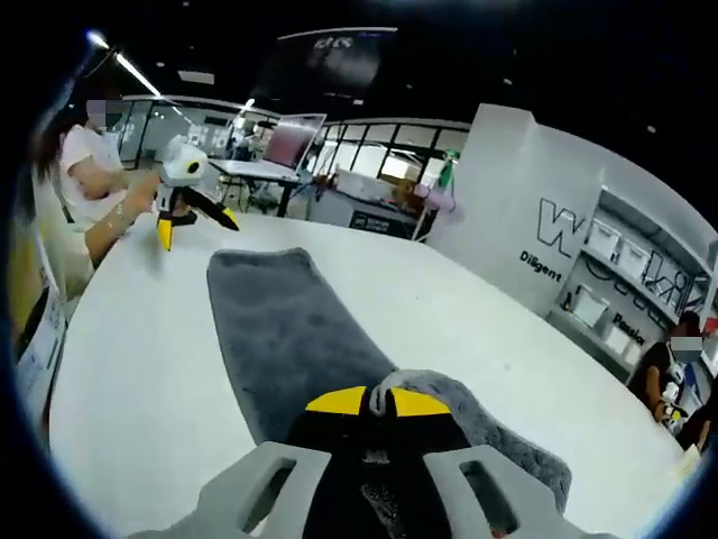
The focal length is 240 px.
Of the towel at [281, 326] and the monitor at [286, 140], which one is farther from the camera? the monitor
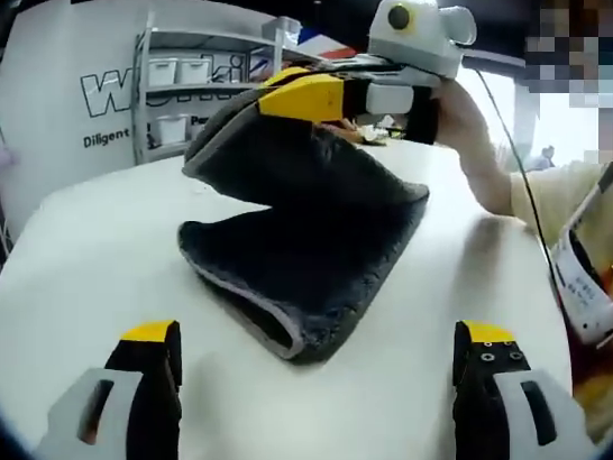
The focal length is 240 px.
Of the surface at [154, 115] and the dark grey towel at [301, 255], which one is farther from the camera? the surface at [154, 115]
